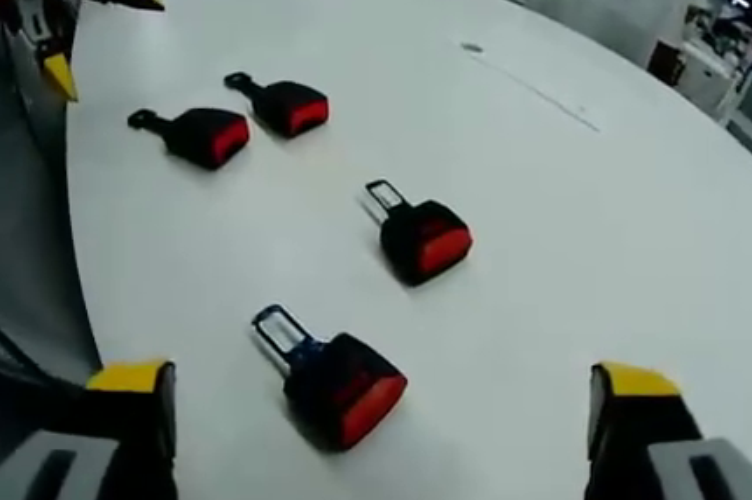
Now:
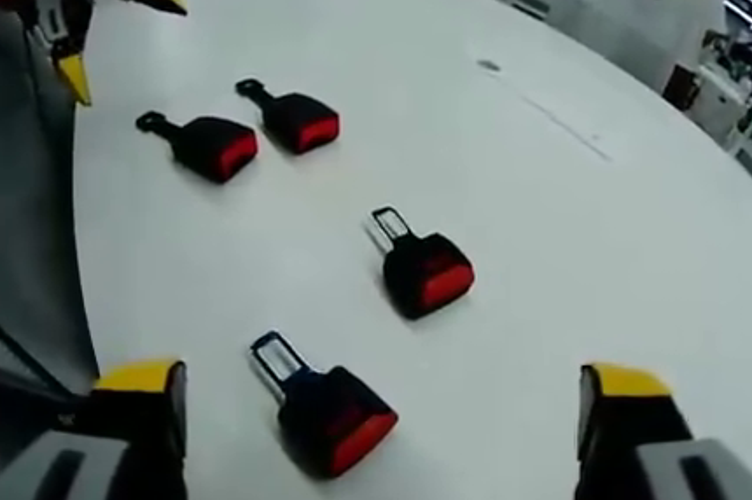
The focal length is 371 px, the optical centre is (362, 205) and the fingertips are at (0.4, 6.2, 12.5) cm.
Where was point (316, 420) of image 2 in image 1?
[323, 390]
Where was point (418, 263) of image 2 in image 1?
[415, 230]
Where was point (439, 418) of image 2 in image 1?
[449, 383]
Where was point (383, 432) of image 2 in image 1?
[394, 398]
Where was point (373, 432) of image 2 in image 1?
[383, 398]
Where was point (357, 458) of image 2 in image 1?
[369, 428]
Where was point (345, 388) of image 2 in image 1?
[351, 355]
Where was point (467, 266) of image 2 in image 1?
[464, 230]
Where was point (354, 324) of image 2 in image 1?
[354, 293]
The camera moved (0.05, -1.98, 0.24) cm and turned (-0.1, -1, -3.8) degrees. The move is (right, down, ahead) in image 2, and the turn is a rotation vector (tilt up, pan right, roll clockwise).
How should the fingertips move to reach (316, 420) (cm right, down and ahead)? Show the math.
Match in image 1: (323, 390)
Lens distortion: too large to triangulate
Depth by eye ~ 15.8 cm
Right of the camera ~ -2.2 cm
Down from the camera ~ 10.5 cm
Offset = (right, down, depth) - fingertips = (-2.2, 10.5, 15.8) - (0.4, 6.2, 12.5) = (-2.6, 4.3, 3.3) cm
Between the fingers? no
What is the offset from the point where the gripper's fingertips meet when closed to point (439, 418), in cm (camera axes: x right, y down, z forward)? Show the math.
Match in image 1: (449, 383)
Lens distortion: too large to triangulate
Depth by eye ~ 18.6 cm
Right of the camera ~ 4.5 cm
Down from the camera ~ 12.4 cm
Offset = (right, down, depth) - fingertips = (4.5, 12.4, 18.6) - (0.4, 6.2, 12.5) = (4.1, 6.2, 6.1) cm
Between the fingers? no
